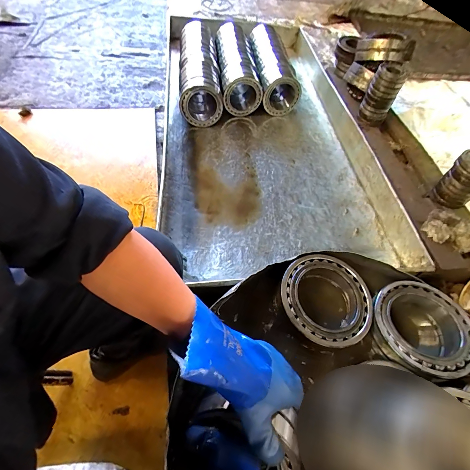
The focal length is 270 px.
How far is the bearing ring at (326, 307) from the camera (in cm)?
48.5
